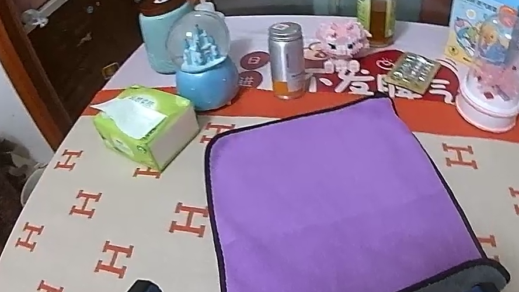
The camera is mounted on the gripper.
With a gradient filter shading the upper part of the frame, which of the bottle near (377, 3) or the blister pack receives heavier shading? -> The bottle
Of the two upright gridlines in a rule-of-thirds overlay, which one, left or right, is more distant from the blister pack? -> Left
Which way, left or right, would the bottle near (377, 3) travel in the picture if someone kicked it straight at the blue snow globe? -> Left
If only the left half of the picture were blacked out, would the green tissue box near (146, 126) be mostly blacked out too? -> Yes
